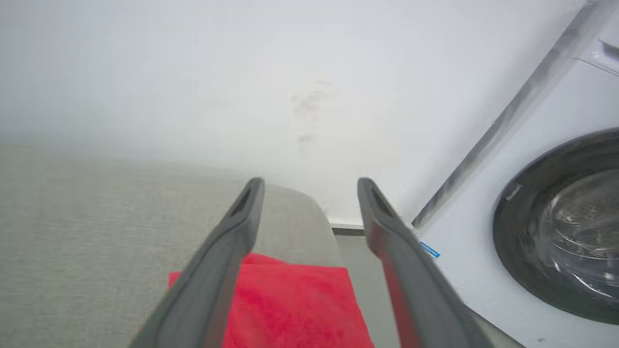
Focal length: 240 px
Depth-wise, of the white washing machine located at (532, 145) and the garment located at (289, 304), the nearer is the garment.
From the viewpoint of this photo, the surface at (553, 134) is 53.1 cm away.
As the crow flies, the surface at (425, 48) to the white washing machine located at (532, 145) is 37.0 cm.
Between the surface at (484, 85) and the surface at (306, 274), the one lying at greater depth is the surface at (484, 85).
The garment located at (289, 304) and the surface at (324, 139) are 44.2 cm apart.
